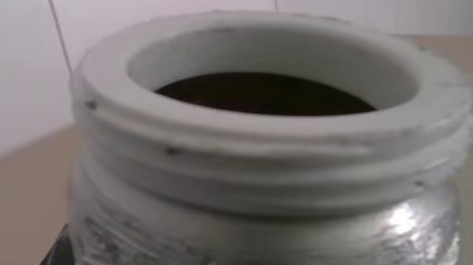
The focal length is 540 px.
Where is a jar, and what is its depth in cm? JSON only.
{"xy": [244, 213], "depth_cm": 5.2}
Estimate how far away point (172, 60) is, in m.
0.066
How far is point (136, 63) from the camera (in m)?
0.062
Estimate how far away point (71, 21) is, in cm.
65.7
